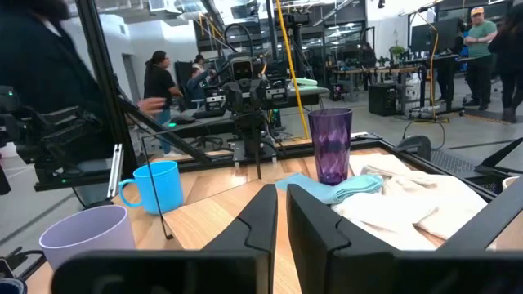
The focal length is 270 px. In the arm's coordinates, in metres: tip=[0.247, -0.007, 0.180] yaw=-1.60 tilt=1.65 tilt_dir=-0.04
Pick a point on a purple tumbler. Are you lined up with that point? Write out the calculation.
Purple tumbler: pixel (329, 121)
Spot straight below the gripper: below the picture
Offset right in the picture ≈ 0.122 m
Offset up in the picture ≈ 0.421 m
Picture right, in the arm's axes = (cos(yaw), sin(yaw)) = (cos(-1.60), sin(-1.60)) = (-0.029, -1.000)
Picture up, in the arm's axes = (-sin(yaw), cos(yaw)) = (1.000, -0.029)
Move = offset right × picture right + offset up × picture up = 0.122 × (-0.029, -1.000) + 0.421 × (1.000, -0.029) = (0.417, -0.134) m
Goal = tip + move = (0.247, -0.007) + (0.417, -0.134) = (0.664, -0.141) m
Length of the move = √(0.417² + (-0.134)²) = 0.438 m
Lined up (within 0.02 m)? 0.438 ≥ 0.02, so no
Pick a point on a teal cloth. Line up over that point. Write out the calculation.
Teal cloth: pixel (368, 183)
Spot straight below the gripper: below the picture
Offset right in the picture ≈ 0.152 m
Offset up in the picture ≈ 0.304 m
Picture right, in the arm's axes = (cos(yaw), sin(yaw)) = (cos(-1.60), sin(-1.60)) = (-0.029, -1.000)
Picture up, in the arm's axes = (-sin(yaw), cos(yaw)) = (1.000, -0.029)
Move = offset right × picture right + offset up × picture up = 0.152 × (-0.029, -1.000) + 0.304 × (1.000, -0.029) = (0.300, -0.161) m
Goal = tip + move = (0.247, -0.007) + (0.300, -0.161) = (0.547, -0.168) m
Length of the move = √(0.300² + (-0.161)²) = 0.340 m
Lined up before moving (within 0.02 m)? 0.340 ≥ 0.02, so no
